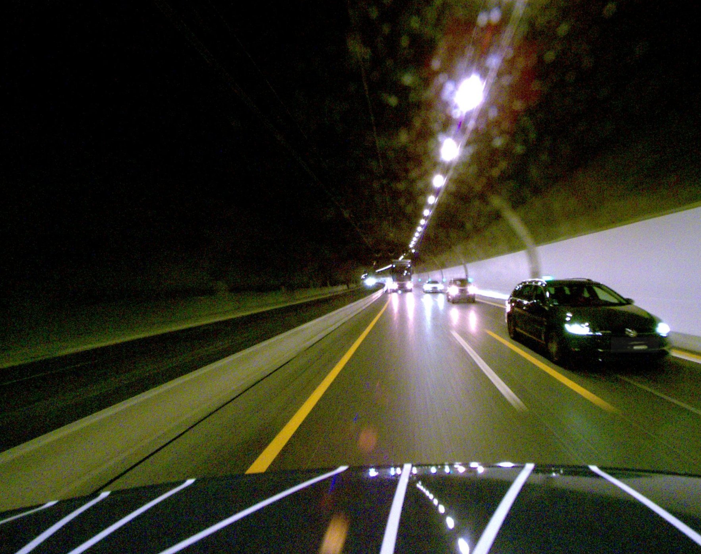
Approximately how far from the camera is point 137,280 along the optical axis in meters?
14.7

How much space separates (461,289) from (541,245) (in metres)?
7.38

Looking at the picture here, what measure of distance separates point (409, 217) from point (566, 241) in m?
24.6

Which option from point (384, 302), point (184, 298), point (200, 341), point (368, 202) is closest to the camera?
point (200, 341)

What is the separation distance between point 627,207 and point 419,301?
53.3ft

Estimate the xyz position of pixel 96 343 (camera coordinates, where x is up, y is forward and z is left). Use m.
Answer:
(-1.91, 11.58, 7.02)

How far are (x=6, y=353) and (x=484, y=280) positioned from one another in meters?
28.5

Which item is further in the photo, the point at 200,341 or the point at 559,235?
the point at 559,235

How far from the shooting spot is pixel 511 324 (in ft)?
26.6

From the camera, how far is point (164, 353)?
9947 mm

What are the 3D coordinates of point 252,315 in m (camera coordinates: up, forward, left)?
(-2.00, 19.59, 4.78)

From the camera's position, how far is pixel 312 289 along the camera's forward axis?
39.3m

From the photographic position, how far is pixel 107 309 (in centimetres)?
1324

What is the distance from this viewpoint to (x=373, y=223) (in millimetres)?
41658

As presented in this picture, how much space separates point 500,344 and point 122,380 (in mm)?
7794

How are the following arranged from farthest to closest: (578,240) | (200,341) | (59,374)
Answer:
(578,240)
(200,341)
(59,374)

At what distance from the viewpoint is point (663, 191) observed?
25.4 ft

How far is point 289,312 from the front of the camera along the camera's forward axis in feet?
67.6

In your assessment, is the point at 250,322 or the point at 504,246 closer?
the point at 250,322

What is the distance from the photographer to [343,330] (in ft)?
41.6

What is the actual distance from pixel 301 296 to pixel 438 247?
21583 millimetres

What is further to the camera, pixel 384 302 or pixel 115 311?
pixel 384 302

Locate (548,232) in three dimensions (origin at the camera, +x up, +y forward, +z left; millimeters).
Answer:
(2049, 15234, -9034)
